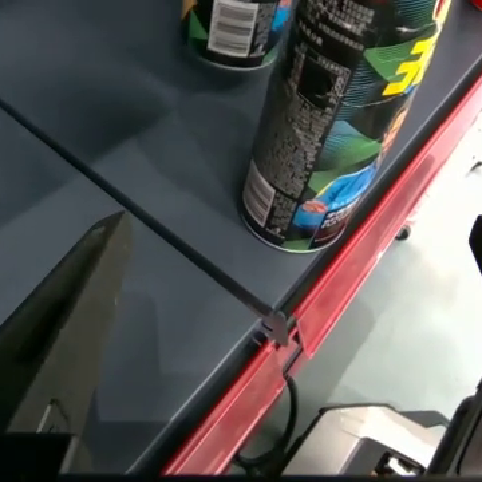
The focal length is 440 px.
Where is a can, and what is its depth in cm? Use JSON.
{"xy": [354, 64], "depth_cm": 15.2}
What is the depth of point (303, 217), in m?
0.224
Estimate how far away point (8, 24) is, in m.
0.306
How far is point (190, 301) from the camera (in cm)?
22.6
